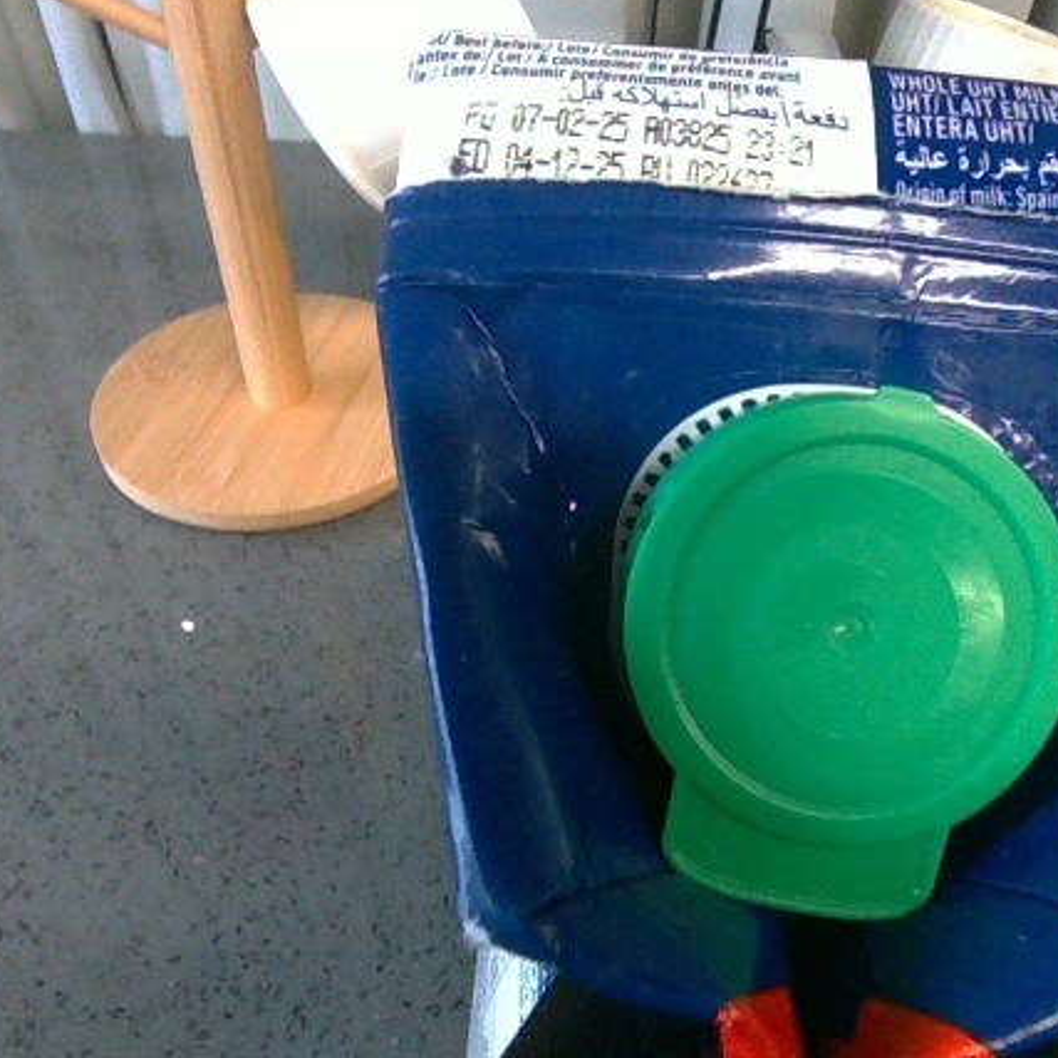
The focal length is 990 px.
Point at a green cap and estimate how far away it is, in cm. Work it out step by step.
Position in the image: (851, 600)
Edge pixels: (826, 394), (884, 916)
Apparent span = √((884 - 826)² + (916 - 394)²) = 525 px
Actual span ≈ 3.5 cm
Depth = focal length · actual span / apparent span = 990 · 3.5 / 525 = 6.6 cm
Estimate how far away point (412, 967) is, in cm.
23.3
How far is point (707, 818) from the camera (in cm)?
6.7
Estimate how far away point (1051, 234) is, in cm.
7.6
